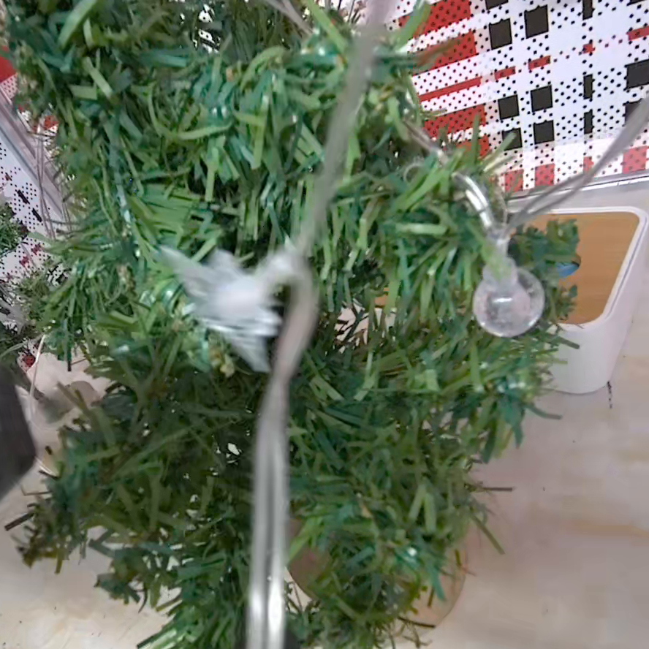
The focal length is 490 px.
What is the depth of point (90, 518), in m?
0.137
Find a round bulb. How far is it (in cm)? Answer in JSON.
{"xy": [506, 302], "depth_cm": 12.7}
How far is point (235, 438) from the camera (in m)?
0.147
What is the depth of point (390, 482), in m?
0.136
